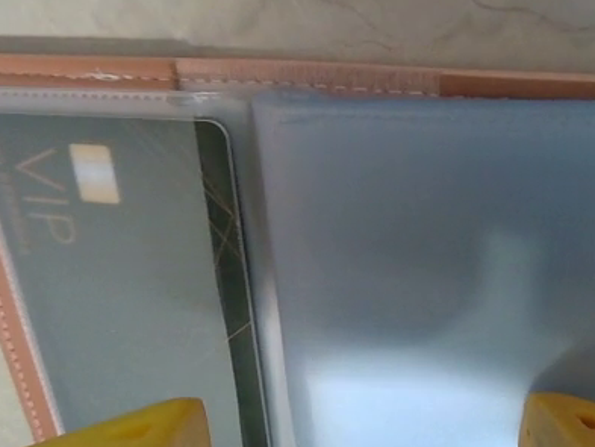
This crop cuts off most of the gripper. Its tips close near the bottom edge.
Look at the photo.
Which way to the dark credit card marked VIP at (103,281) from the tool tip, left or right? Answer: Looks like left.
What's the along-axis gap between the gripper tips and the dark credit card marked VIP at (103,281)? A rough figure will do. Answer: The dark credit card marked VIP at (103,281) is 3 cm ahead.
